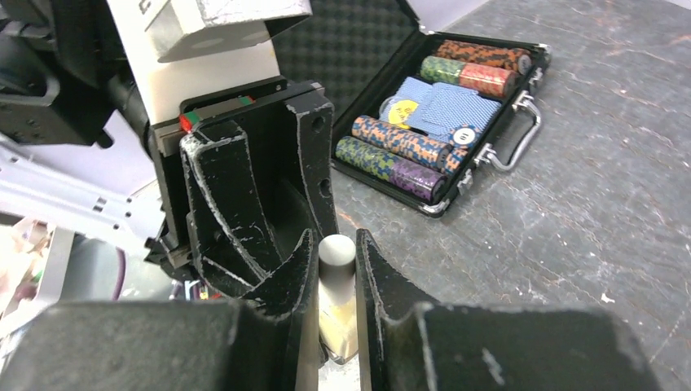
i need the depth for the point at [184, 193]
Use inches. 6.2 inches
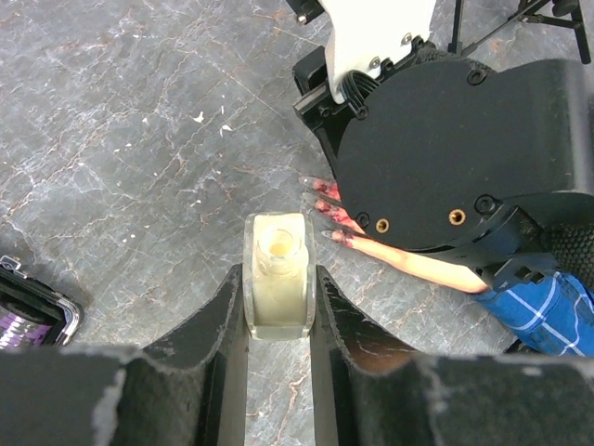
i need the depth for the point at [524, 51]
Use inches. 18.7 inches
